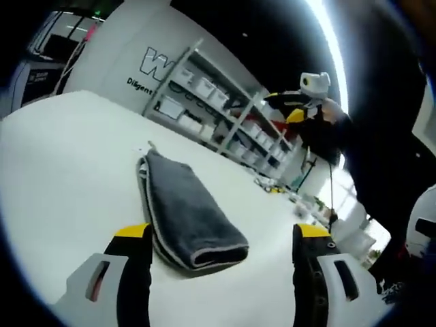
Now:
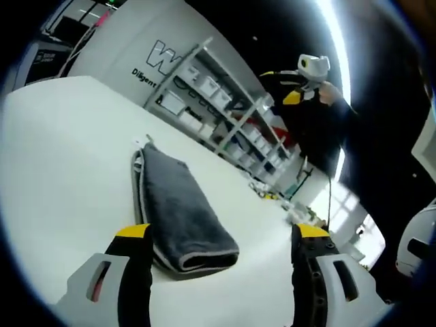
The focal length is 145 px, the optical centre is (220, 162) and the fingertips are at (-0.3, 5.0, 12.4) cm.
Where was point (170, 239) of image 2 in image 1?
[180, 238]
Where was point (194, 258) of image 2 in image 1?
[205, 254]
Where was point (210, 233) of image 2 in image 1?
[219, 229]
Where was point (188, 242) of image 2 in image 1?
[197, 239]
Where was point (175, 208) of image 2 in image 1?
[182, 208]
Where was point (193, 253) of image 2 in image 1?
[203, 249]
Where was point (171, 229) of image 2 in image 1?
[180, 229]
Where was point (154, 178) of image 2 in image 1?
[159, 182]
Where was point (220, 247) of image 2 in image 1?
[229, 242]
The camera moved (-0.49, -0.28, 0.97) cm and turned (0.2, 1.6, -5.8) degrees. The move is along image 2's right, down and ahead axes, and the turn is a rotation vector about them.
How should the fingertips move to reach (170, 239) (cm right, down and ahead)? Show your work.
Same point in image 1: (180, 238)
Lens distortion: too large to triangulate
Depth ≈ 17.1 cm
Right of the camera ≈ -6.9 cm
Down from the camera ≈ 10.6 cm
From the fingertips = (right, down, depth) - fingertips = (-6.9, 10.6, 17.1) - (-0.3, 5.0, 12.4) = (-6.6, 5.6, 4.7) cm
Would closing now pinch that exact spot? no
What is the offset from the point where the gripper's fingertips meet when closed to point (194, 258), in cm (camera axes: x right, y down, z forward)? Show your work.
Same point in image 1: (205, 254)
Lens distortion: too large to triangulate
Depth ≈ 16.3 cm
Right of the camera ≈ -3.6 cm
Down from the camera ≈ 13.0 cm
From the fingertips = (right, down, depth) - fingertips = (-3.6, 13.0, 16.3) - (-0.3, 5.0, 12.4) = (-3.3, 8.0, 3.9) cm
Would closing now pinch that exact spot? no
